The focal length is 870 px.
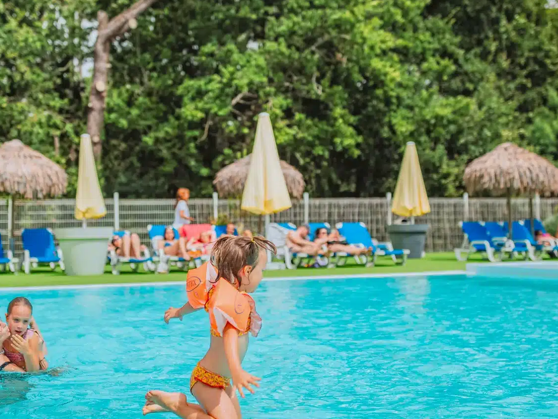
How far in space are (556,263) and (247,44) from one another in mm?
13416

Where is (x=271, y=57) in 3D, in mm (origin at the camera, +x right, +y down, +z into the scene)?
(-217, -4388, 25151)

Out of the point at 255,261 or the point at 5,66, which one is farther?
the point at 5,66

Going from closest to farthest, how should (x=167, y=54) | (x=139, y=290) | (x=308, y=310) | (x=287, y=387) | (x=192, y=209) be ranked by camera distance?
(x=287, y=387), (x=308, y=310), (x=139, y=290), (x=192, y=209), (x=167, y=54)

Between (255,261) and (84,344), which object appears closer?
(255,261)

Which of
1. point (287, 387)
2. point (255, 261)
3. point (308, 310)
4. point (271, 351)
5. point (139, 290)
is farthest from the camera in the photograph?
point (139, 290)

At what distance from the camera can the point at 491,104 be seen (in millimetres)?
30310

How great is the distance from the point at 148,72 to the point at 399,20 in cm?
799

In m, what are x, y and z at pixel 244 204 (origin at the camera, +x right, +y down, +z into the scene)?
(-0.66, -0.10, 16.93)

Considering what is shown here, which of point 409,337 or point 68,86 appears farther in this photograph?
point 68,86

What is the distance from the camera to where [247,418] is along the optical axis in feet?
18.5

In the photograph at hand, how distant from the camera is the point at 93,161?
683 inches

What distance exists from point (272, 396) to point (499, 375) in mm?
1966

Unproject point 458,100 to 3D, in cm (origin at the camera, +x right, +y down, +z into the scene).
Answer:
(576, -350, 2837)

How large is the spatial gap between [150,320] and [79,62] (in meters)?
18.6

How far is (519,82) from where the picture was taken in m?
34.8

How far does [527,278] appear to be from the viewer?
15.7 m

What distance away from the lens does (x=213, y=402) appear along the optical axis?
462 cm

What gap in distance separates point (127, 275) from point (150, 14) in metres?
13.4

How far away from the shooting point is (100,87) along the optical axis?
25.5 m

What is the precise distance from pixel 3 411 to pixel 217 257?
239 cm

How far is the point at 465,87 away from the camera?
31944 mm

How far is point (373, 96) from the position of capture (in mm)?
27585
